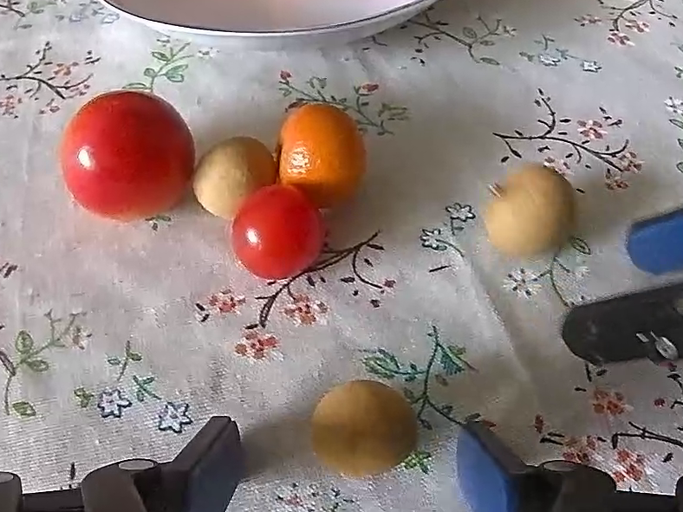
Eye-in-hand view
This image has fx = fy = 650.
**Question:** Do you know how wide the cherry tomato seen at (x=279, y=232) is? No need to be exact.
**Answer:** 1 in

**Question:** Give me the range from the camera to the white floral plate. No need to be exact.
**Answer:** 10 in

**Question:** Depth reading at the big red tomato seen at (x=126, y=146)? No need to be exact.
**Answer:** 7 in

